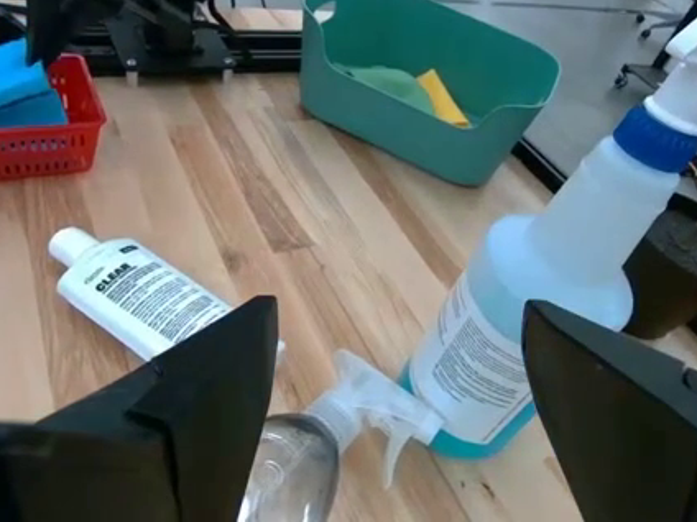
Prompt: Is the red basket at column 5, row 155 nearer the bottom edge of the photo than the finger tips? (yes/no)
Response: No.

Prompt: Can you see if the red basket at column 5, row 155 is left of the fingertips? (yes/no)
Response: Yes

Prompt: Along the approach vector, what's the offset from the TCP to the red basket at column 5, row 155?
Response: Still 314 mm.

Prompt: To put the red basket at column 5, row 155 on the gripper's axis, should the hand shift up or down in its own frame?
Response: Go down.

